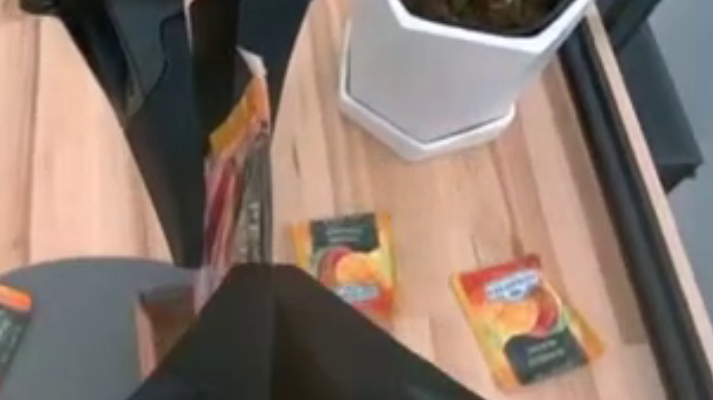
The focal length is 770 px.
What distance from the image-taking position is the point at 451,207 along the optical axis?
53.9 cm

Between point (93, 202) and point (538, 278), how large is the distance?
29.2cm

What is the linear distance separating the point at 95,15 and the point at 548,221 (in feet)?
1.380

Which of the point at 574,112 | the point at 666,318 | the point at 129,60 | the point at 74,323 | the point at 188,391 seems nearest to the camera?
the point at 188,391

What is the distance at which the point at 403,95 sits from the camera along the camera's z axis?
49.3 cm

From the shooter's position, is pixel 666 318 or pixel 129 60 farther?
pixel 666 318

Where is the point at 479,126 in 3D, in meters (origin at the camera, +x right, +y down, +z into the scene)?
(0.079, -0.050, 0.541)

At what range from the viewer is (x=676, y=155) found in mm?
976

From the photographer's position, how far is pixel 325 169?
53.8 centimetres

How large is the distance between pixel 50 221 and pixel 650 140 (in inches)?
28.94

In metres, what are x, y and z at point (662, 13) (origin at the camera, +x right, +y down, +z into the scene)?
(0.618, -0.392, 1.740)

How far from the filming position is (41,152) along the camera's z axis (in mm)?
510

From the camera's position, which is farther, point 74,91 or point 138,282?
point 74,91

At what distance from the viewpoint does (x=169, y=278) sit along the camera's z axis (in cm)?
48.6

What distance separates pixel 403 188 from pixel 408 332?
100mm

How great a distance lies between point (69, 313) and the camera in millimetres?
465

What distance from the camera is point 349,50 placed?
531 mm

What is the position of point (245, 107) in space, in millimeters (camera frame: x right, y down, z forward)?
(-21, -17, 144)

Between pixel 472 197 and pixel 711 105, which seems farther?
pixel 711 105

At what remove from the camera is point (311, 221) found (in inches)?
20.35

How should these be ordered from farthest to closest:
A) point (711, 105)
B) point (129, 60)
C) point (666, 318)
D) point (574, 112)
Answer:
1. point (711, 105)
2. point (574, 112)
3. point (666, 318)
4. point (129, 60)

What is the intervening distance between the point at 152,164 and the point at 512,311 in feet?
1.252

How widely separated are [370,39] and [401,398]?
0.416m
